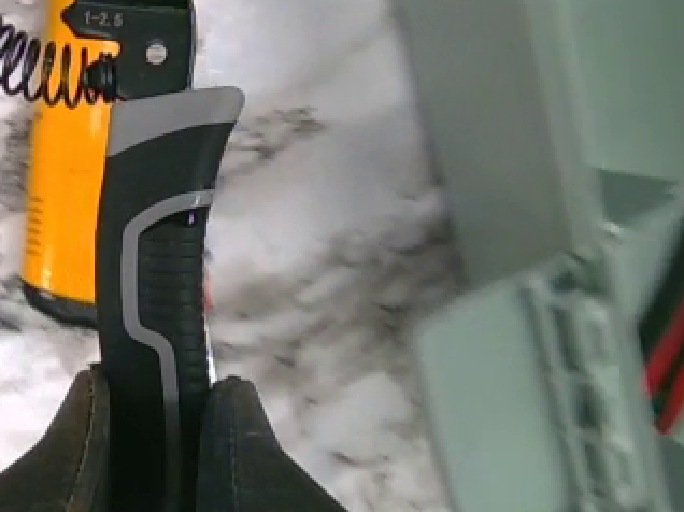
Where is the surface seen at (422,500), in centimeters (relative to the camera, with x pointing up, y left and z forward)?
(-10.6, -3.4, 37.1)

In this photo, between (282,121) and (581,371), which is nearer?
(581,371)

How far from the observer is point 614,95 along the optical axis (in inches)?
14.16

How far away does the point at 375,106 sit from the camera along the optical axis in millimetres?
324

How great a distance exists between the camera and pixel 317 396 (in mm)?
340

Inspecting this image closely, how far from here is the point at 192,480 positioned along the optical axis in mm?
134

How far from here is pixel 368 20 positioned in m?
0.316

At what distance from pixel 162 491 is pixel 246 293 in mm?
188

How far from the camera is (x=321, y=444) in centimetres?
34.5

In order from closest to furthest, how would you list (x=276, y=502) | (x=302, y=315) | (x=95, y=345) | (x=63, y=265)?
(x=276, y=502), (x=63, y=265), (x=95, y=345), (x=302, y=315)

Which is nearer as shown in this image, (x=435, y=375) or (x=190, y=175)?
(x=190, y=175)

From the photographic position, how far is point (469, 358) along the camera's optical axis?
0.812 ft

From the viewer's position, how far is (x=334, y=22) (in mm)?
311

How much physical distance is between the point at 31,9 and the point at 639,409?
0.738ft

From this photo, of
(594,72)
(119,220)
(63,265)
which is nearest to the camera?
(119,220)

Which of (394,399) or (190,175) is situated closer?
(190,175)

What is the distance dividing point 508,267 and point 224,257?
10.0cm

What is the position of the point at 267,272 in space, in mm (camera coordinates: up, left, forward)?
(-6, 29, 320)

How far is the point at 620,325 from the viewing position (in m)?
0.246

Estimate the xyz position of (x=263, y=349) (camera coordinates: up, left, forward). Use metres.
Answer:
(-0.036, 0.031, 0.326)

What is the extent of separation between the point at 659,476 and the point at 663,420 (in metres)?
0.124

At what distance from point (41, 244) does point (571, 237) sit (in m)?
0.161

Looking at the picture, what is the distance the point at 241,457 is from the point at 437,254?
0.834 feet
